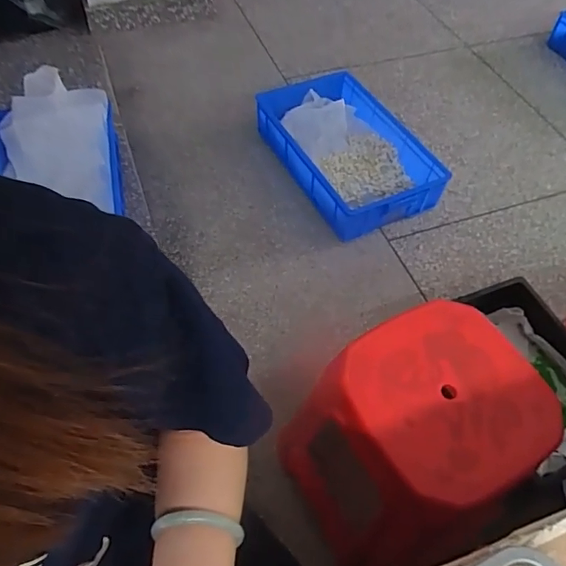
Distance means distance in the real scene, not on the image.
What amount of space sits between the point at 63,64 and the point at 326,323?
1.758m

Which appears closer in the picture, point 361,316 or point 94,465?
point 94,465

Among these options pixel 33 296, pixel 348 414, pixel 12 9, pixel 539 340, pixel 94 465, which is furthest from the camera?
pixel 12 9

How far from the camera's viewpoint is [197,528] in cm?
33.1

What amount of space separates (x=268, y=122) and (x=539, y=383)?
1.324m

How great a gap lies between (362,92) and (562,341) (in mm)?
1212

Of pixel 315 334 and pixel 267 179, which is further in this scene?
pixel 267 179

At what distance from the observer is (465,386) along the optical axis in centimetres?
78.4

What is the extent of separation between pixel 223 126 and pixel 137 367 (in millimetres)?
1949

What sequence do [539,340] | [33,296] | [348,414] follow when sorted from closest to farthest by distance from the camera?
[33,296]
[348,414]
[539,340]

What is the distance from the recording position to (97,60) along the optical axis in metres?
2.223

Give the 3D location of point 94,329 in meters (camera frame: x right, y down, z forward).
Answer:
(-0.069, 0.017, 0.178)

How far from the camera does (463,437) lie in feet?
2.404

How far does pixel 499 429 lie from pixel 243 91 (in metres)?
1.890

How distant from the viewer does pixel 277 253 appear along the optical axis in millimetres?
1555

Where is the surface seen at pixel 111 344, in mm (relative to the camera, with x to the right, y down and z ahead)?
(-66, 24, 185)

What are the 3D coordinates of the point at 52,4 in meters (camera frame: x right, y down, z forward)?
(-1.046, -1.268, 2.204)

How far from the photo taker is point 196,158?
1.900 m

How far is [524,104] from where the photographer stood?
2.187 meters

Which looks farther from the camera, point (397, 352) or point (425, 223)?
point (425, 223)

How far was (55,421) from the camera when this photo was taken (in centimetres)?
18.5

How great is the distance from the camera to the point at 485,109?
2.130m

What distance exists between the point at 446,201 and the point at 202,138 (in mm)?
994
